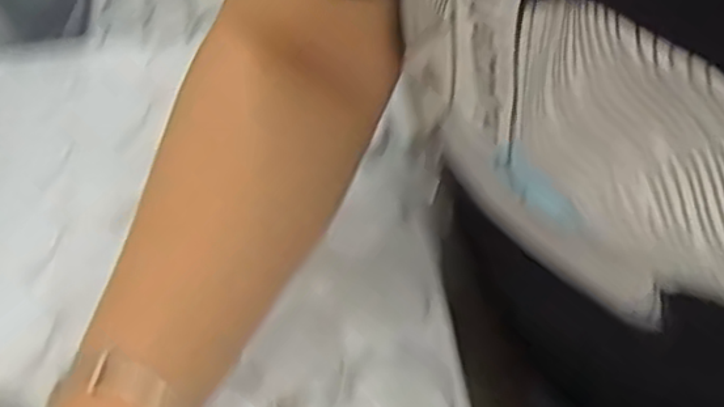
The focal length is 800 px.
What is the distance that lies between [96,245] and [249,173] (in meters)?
0.14

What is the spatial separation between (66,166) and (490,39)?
27.8 cm

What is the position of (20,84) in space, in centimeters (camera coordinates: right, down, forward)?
(-21.8, -7.6, 48.2)

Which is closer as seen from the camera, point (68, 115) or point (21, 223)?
point (21, 223)

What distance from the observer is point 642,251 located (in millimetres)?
272

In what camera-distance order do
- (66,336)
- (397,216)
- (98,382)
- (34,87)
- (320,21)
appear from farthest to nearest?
(34,87)
(397,216)
(66,336)
(320,21)
(98,382)

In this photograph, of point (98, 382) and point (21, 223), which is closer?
point (98, 382)

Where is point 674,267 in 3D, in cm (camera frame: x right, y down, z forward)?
(9.7, 1.9, 26.5)

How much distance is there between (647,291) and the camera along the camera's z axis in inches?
11.38

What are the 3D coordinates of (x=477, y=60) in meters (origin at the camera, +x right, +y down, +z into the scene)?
(0.039, -0.050, 0.280)

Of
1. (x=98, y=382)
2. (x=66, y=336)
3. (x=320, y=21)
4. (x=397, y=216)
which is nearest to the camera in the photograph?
(x=98, y=382)

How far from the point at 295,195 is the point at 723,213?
0.16 metres

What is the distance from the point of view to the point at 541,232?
0.32 metres

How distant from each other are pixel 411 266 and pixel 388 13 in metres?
0.15

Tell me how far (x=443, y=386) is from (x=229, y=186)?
0.15m

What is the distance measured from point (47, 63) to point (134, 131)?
9.1 cm

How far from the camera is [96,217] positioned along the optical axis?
42.9 cm

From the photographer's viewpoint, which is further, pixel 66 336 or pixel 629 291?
pixel 66 336

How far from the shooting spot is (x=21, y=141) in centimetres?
45.6

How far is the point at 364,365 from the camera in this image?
0.39 m

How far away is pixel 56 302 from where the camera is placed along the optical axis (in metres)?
0.40

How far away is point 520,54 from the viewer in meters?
0.27

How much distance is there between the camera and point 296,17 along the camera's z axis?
32.4 centimetres
